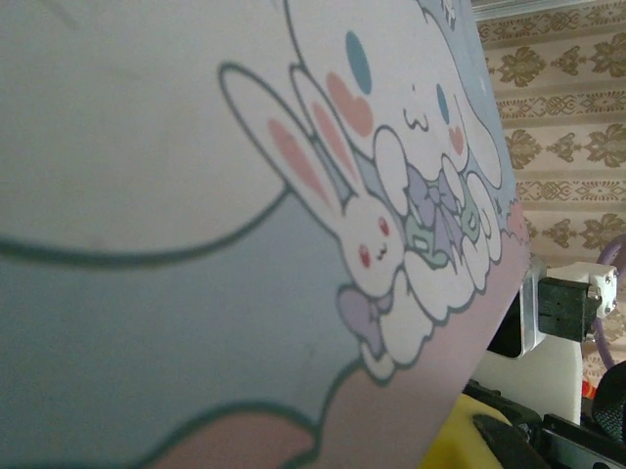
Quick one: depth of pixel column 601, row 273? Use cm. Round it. approx. 16 cm
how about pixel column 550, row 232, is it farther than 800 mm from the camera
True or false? false
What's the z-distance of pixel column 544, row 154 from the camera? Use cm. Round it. approx. 63 cm
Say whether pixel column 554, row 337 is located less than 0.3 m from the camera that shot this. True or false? true
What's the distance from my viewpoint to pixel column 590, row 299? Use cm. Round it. approx. 15 cm
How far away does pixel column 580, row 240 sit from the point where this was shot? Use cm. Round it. approx. 61 cm
